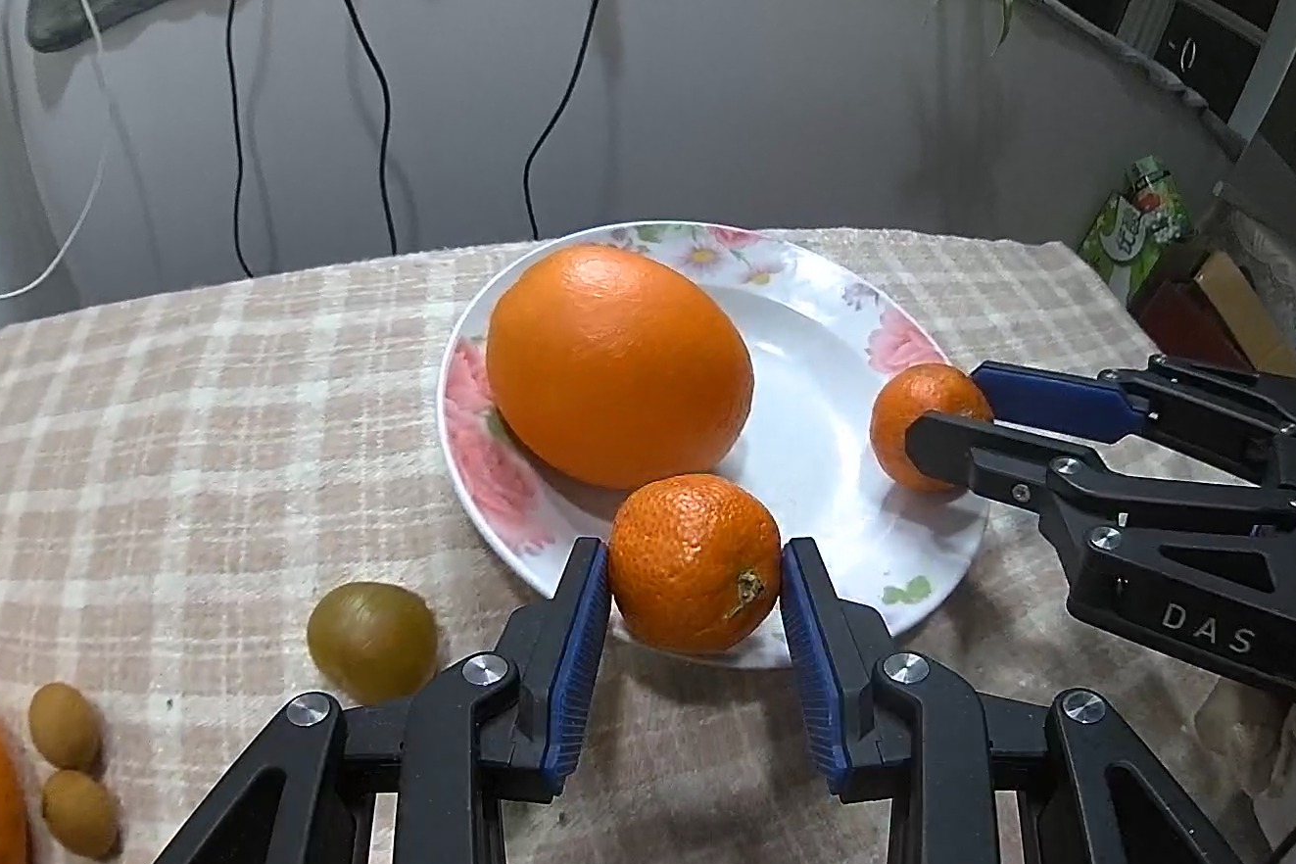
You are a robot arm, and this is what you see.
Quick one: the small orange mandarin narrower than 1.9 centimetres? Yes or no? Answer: No
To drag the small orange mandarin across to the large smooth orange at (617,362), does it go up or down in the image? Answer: Up
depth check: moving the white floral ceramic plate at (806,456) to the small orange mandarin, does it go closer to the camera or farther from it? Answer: Closer
